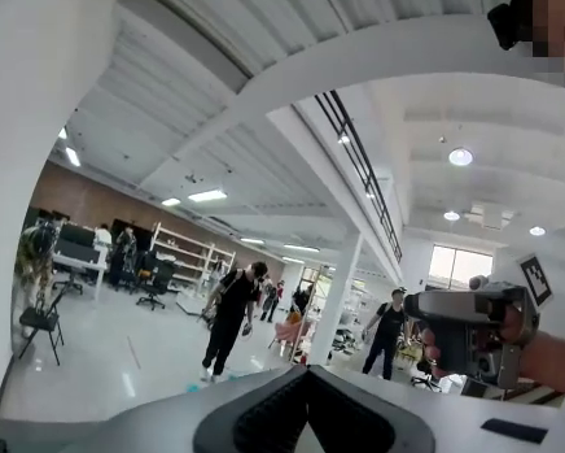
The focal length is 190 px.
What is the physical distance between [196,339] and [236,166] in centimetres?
314.0

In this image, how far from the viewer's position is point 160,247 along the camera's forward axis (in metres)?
5.543

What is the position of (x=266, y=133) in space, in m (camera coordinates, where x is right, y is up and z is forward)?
(-0.149, 0.822, 1.710)

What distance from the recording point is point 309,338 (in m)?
3.511

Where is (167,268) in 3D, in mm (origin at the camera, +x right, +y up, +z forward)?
(-2953, -953, 4630)

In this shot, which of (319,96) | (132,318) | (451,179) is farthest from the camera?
(451,179)

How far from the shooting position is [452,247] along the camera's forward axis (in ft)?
19.896

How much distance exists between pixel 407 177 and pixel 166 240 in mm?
7873

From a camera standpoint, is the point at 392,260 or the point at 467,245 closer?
the point at 392,260

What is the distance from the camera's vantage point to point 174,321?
371.1 centimetres

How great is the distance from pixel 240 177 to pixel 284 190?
768 mm

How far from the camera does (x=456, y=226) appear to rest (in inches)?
227.53

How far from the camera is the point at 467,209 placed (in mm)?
5496

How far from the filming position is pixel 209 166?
3.281m

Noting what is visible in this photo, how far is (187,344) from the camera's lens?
2840 millimetres

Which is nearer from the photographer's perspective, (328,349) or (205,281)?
(328,349)

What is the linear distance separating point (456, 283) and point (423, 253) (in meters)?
1.750

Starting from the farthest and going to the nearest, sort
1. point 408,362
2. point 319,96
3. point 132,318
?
point 408,362 > point 132,318 > point 319,96

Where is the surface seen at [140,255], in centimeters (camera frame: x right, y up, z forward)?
(-389.1, -61.8, 479.6)

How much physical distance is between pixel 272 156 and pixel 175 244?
15.562ft

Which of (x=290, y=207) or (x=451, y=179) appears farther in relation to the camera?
(x=451, y=179)

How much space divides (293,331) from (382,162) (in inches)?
190.61

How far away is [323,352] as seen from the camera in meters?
2.588
